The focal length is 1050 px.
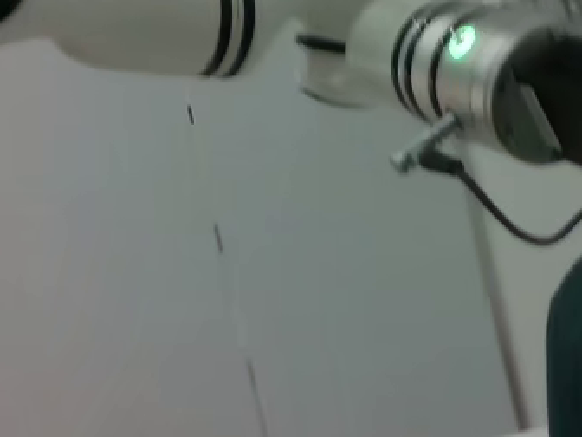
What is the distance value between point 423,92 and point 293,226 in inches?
37.76

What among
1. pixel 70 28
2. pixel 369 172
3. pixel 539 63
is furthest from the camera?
pixel 369 172

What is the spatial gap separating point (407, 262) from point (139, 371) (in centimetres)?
37.3

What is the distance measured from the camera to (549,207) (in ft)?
3.786

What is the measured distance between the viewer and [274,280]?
1372 millimetres

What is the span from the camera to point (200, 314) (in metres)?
1.373

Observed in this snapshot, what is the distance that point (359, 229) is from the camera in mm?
1370

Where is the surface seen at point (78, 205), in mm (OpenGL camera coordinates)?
(-269, 17, -1372)

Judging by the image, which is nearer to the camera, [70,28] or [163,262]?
[70,28]

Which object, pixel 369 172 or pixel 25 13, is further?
pixel 369 172

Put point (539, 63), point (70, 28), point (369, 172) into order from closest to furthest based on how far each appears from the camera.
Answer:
point (539, 63)
point (70, 28)
point (369, 172)

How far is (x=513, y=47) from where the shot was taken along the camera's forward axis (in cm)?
36.7

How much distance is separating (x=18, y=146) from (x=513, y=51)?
3.584 ft

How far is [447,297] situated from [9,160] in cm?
58.8

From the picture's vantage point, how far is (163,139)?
4.498ft

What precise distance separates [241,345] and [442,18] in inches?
39.29

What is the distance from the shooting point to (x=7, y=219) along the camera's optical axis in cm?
137.2

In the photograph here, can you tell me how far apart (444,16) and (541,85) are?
71 mm

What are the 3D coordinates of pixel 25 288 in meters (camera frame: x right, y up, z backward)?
(-0.334, -0.089, -1.372)

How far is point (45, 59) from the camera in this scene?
137.3 centimetres

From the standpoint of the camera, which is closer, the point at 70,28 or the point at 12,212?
the point at 70,28

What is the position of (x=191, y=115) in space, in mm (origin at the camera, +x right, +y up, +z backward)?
(-128, 133, -1370)

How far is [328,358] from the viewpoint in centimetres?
137.5
